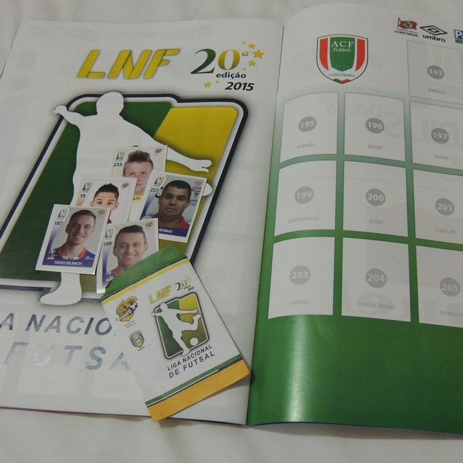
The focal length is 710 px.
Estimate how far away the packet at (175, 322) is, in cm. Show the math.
Opposite edges: (135, 264), (205, 398)
Actual span ≈ 9.1 cm
Span in the image = √((205 − 135)² + (398 − 264)²) = 151 px
Distance = focal length × actual span / span in the image = 710 × 9.1 / 151 = 42.8 cm
